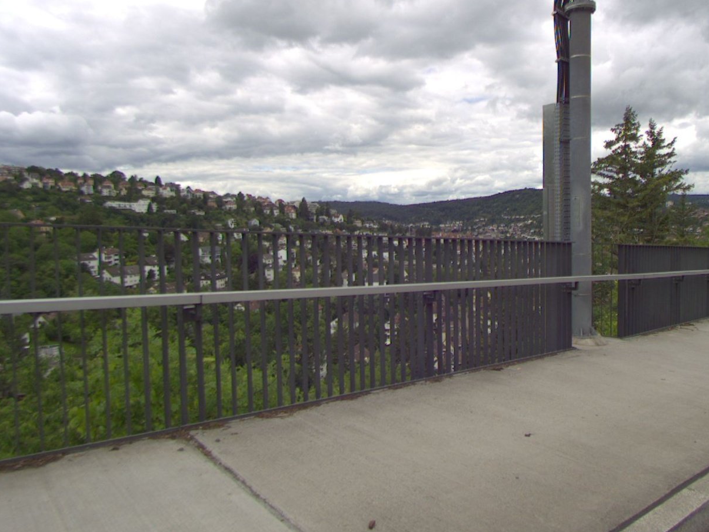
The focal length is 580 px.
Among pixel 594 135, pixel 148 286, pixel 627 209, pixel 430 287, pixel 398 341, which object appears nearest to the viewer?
pixel 148 286

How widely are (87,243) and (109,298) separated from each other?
33cm

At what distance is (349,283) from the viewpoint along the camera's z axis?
4667 millimetres

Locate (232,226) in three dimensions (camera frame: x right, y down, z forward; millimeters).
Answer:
(-832, -261, 4122)

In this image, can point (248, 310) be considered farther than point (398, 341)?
No

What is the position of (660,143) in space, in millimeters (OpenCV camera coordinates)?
(19851, -7606, 36087)

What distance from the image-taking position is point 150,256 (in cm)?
379

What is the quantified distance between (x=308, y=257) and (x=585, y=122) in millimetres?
4546

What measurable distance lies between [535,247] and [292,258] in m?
3.20

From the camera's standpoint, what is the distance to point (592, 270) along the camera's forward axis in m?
7.51

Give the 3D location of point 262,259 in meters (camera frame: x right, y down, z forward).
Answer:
(-0.66, -0.04, 4.33)

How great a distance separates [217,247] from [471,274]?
2650 mm

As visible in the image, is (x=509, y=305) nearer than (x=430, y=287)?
No

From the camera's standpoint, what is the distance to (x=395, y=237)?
508 centimetres

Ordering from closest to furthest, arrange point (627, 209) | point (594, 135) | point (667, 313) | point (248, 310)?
point (248, 310)
point (594, 135)
point (667, 313)
point (627, 209)

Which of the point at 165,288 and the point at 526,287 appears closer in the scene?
the point at 165,288

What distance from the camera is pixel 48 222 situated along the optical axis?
348 cm

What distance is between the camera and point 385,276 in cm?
508

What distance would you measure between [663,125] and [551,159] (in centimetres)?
3441

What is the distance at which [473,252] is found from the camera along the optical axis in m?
5.74

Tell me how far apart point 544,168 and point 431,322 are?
3.44 meters

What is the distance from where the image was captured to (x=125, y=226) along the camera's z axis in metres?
3.71

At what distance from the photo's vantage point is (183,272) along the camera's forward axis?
13.1 ft
